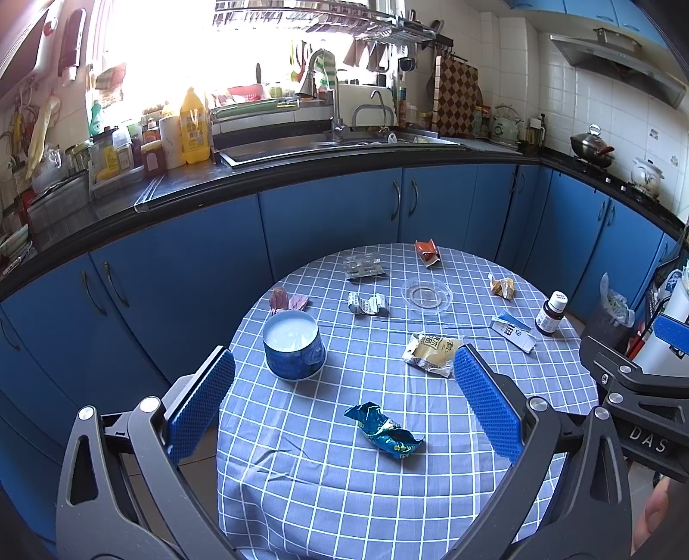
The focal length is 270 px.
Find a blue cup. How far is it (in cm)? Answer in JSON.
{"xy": [293, 345], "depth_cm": 29.7}
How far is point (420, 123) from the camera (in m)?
1.098
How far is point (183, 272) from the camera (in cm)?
46.9
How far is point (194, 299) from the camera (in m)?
0.510
